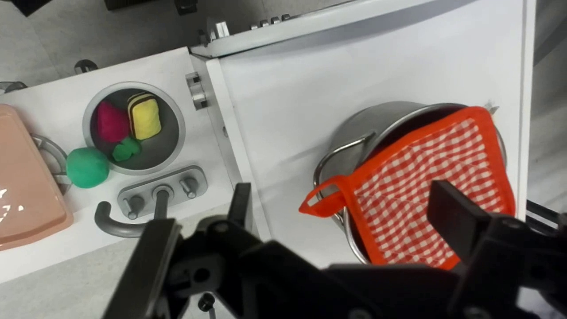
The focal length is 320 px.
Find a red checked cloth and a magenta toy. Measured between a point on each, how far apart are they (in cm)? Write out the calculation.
Red checked cloth: pixel (399, 200), depth ≈ 20.5 cm
Magenta toy: pixel (111, 124), depth ≈ 56.0 cm
Offset in the image plane ≈ 37.8 cm
Depth offset = 56.0 − 20.5 = 35.5 cm
Distance = √(offset in the image plane² + depth offset²) = √(37.8² + 35.5²) = 51.9 cm
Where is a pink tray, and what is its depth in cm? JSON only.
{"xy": [26, 177], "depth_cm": 51.7}
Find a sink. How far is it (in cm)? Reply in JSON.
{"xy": [166, 148], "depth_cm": 60.7}
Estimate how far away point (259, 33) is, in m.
0.18
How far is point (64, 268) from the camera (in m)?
1.09
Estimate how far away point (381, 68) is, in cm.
23.5
